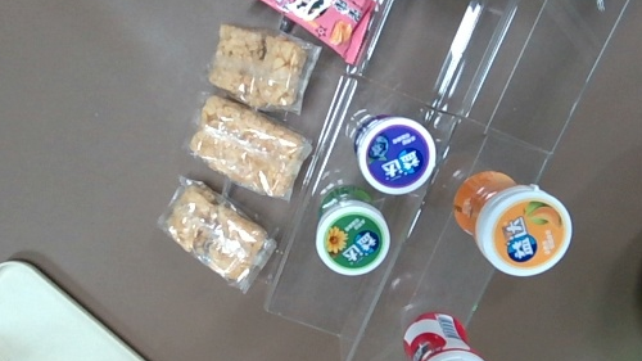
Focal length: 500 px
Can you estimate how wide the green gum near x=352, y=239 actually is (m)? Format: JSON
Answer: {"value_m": 0.052}
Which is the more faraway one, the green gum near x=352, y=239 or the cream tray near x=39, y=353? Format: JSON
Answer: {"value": "cream tray"}
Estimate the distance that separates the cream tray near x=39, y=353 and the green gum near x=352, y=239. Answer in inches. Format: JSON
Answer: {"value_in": 17.8}
